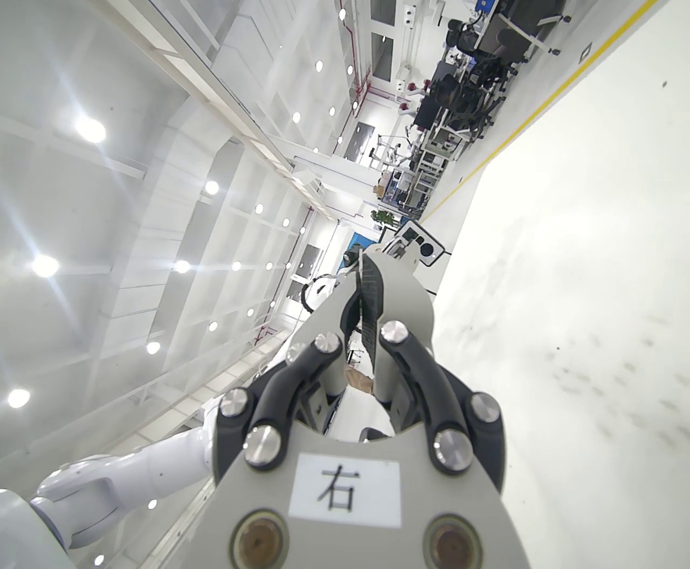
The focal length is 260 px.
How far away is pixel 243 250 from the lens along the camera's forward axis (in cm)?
483.3

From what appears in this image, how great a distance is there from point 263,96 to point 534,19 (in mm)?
3409

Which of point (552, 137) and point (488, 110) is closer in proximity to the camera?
point (552, 137)

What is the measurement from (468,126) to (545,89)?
2.279 meters

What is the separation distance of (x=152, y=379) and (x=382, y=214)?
545.8 cm

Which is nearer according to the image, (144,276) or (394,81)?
(144,276)

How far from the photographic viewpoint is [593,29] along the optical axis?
1.617m

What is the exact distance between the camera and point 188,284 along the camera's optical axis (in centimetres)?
394.2

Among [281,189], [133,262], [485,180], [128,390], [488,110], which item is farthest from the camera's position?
[281,189]

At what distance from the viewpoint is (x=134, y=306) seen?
10.428ft

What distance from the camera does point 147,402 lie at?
3907 mm

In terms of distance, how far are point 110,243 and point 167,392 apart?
9.584 feet

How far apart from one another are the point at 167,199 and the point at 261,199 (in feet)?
6.698

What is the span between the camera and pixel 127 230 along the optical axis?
9.185ft

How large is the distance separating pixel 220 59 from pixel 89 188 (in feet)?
6.908

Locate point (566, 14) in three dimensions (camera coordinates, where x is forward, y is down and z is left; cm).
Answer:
(219.3, -251.6, -209.4)

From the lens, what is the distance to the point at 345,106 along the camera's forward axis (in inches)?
247.54

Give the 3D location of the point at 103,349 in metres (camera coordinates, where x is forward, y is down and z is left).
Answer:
(2.968, 0.977, 3.115)

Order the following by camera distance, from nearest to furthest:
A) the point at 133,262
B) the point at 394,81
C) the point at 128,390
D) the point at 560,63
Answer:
the point at 560,63 → the point at 133,262 → the point at 128,390 → the point at 394,81

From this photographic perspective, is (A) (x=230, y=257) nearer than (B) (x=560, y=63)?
No

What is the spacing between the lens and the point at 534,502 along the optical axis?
162 mm

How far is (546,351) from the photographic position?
0.205 m

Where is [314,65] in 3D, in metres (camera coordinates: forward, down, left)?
(4.538, -3.784, 0.666)
